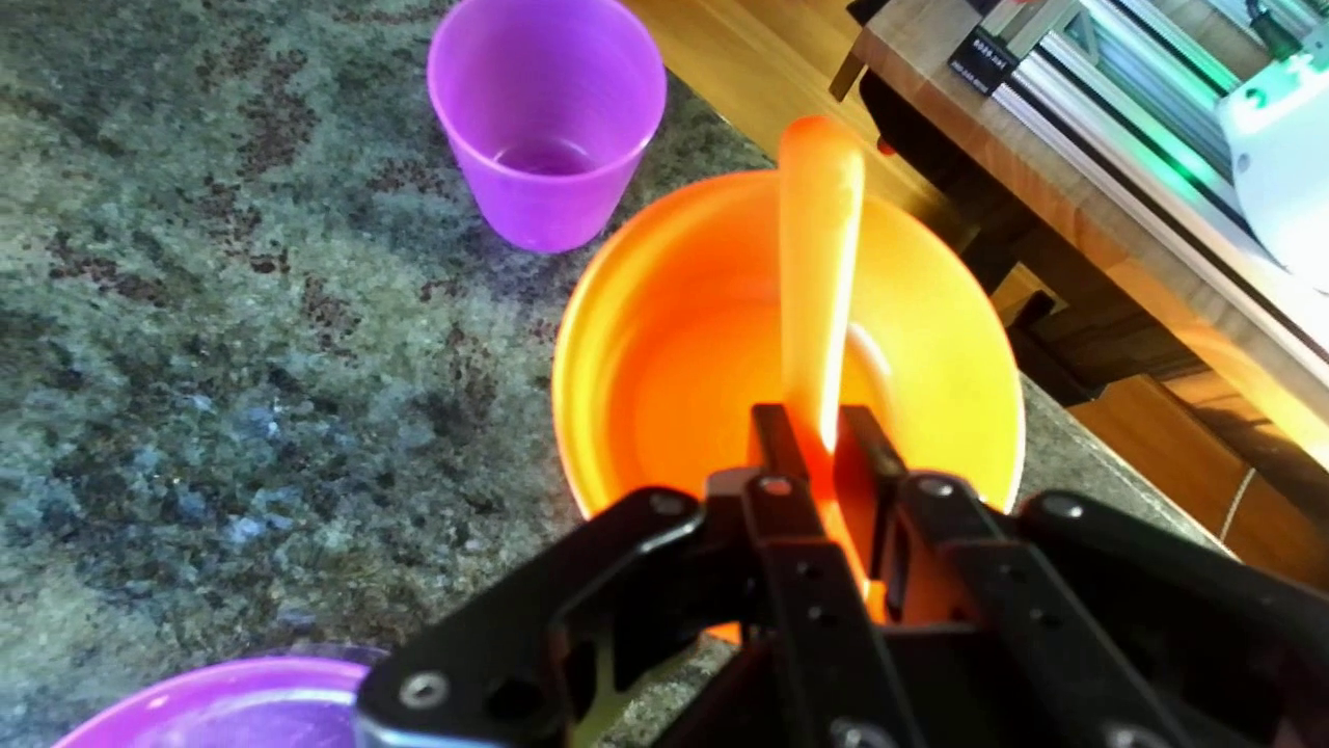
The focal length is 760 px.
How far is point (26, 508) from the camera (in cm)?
26.6
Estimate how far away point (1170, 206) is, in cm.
49.6
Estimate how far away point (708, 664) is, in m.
0.292
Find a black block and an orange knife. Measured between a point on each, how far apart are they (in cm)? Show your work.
Black block: at (981, 60), depth ≈ 50.2 cm
Orange knife: at (820, 249), depth ≈ 16.5 cm
Difference across the image ≈ 25.0 cm
Depth difference = 50.2 - 16.5 = 33.7 cm
Total distance = sqrt(difference across the image^2 + depth difference^2) = sqrt(25.0^2 + 33.7^2) = 42.0 cm
